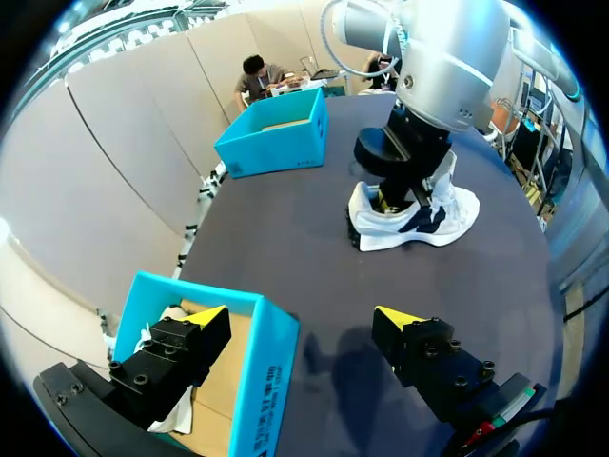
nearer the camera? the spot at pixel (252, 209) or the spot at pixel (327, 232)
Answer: Between the spot at pixel (252, 209) and the spot at pixel (327, 232), the one closer to the camera is the spot at pixel (327, 232).
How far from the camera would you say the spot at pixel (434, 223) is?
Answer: The camera is separated from the spot at pixel (434, 223) by 30.1 centimeters.
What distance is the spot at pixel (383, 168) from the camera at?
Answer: The camera is separated from the spot at pixel (383, 168) by 20.6 centimeters.
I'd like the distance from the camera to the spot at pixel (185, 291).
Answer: Seen from the camera, the spot at pixel (185, 291) lies at a depth of 27.2 centimeters.
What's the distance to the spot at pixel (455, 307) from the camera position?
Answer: Seen from the camera, the spot at pixel (455, 307) lies at a depth of 25.2 centimeters.
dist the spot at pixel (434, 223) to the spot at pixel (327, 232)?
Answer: Going straight from the spot at pixel (434, 223) to the spot at pixel (327, 232) covers 21.1 centimeters.
